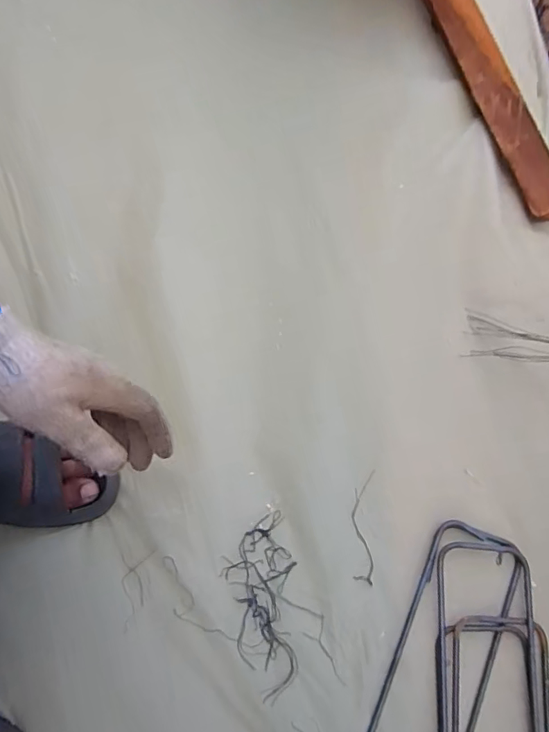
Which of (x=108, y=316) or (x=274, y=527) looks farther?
(x=108, y=316)

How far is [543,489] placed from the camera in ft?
2.054

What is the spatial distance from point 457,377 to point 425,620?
0.983ft

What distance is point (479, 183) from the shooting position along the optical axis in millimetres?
765

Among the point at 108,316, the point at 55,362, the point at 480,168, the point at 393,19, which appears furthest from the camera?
the point at 393,19

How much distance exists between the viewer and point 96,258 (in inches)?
29.59

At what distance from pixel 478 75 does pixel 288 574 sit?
774 mm

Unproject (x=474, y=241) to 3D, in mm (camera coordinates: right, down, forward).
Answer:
(273, -162, 724)

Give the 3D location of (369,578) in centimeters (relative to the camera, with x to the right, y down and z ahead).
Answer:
(10.5, 23.4, 54.3)

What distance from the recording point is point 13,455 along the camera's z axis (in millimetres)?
584

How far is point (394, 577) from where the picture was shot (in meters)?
0.540

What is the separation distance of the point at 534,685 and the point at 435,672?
10.2 centimetres

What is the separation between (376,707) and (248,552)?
206mm

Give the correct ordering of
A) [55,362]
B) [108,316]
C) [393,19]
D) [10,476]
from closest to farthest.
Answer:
1. [55,362]
2. [10,476]
3. [108,316]
4. [393,19]

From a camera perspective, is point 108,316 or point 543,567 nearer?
point 543,567

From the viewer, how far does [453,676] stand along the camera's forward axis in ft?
1.599

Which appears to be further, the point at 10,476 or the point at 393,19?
the point at 393,19

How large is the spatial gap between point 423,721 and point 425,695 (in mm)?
24

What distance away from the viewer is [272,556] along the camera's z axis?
0.564 meters

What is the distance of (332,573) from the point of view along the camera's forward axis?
0.551 metres

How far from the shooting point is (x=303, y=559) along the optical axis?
0.561 meters

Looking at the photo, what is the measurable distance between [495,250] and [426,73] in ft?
1.115

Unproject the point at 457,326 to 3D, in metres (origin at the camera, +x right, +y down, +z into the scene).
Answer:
(0.238, -0.047, 0.679)
